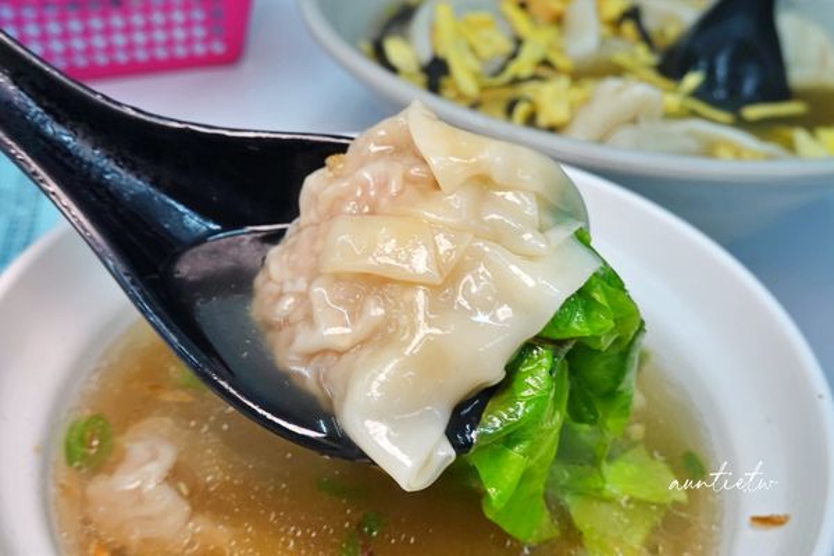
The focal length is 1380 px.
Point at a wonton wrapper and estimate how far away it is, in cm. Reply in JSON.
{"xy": [417, 280], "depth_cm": 18.5}
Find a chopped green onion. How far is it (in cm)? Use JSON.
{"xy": [88, 442], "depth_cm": 21.1}
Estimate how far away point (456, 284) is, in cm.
18.7
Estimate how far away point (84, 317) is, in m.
0.221
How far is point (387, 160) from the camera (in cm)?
19.7
